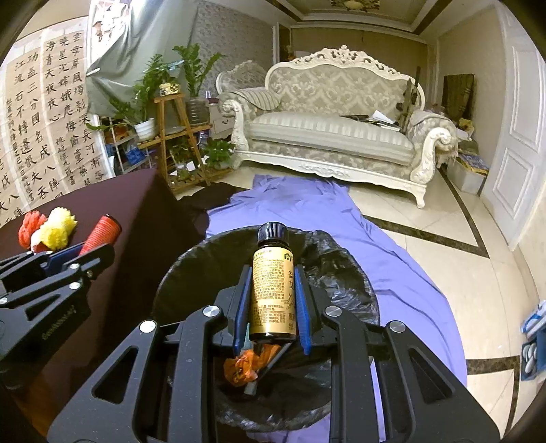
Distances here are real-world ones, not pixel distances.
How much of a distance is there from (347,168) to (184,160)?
122.5 centimetres

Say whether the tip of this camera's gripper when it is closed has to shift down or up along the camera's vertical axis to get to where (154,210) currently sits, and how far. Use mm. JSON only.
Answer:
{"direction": "up", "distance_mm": 54}

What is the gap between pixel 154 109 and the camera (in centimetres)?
115.9

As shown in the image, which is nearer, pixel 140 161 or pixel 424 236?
pixel 424 236

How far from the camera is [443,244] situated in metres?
1.005

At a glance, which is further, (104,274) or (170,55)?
(170,55)

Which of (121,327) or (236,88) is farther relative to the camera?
(236,88)

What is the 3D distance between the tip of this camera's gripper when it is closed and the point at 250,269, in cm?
2.3

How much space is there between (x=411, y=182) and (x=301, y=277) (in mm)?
1527

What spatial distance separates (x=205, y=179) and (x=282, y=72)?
1.381 meters

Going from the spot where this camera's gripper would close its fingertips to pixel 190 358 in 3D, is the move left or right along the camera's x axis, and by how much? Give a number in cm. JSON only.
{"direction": "left", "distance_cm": 2.7}

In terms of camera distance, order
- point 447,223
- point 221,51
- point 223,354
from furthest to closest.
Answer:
1. point 221,51
2. point 447,223
3. point 223,354

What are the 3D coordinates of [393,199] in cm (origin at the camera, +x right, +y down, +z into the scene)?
(89.2, -15.7, 139.1)

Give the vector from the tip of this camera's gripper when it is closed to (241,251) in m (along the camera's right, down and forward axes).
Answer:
(-0.051, 0.012, 0.194)

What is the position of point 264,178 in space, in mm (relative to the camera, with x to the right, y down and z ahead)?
(-75, -329, 1622)

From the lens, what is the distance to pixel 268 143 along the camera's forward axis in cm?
156.8

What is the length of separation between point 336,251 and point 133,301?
0.843 feet

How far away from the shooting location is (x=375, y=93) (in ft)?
4.869

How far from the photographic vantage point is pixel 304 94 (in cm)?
175.3

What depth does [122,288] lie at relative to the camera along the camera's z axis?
164mm

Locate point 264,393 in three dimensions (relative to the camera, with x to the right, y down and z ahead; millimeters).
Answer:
(-13, 242, 221)

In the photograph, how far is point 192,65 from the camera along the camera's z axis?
3.533ft

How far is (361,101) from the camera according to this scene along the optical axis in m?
1.574

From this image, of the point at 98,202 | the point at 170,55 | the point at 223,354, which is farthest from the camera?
the point at 170,55

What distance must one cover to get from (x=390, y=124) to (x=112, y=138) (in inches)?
81.63

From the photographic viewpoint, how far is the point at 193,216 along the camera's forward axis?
4.142 ft

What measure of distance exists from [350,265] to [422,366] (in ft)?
0.720
